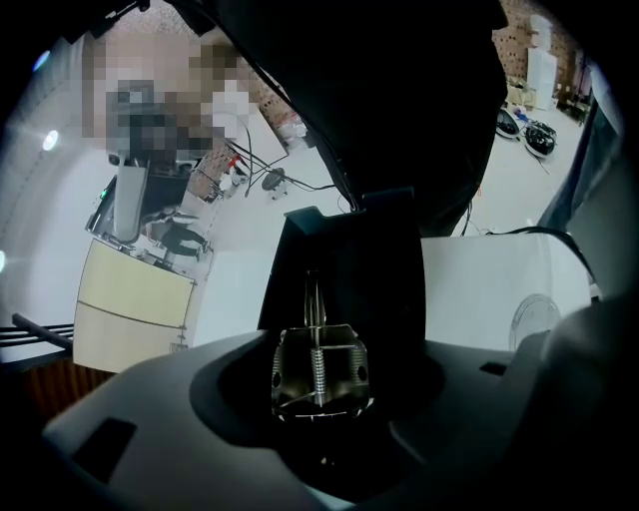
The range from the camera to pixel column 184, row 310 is 88.3 in.
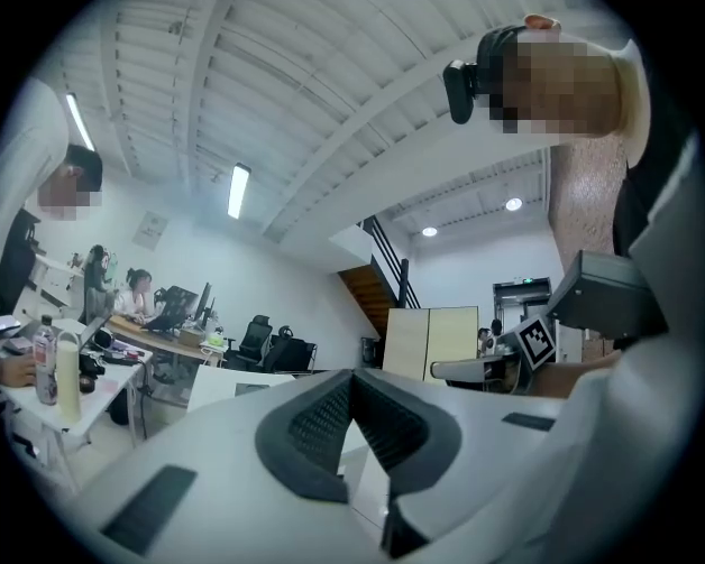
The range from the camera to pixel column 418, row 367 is 129.0 in.
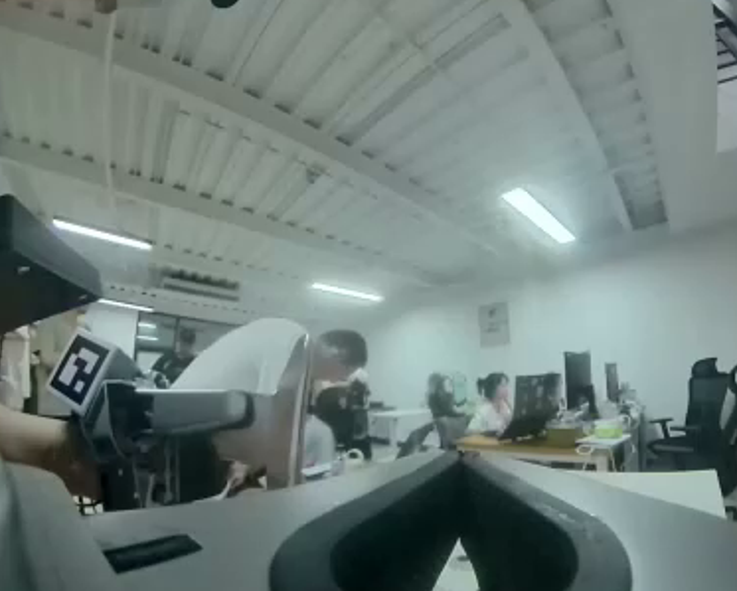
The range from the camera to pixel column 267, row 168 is 118.8 in.
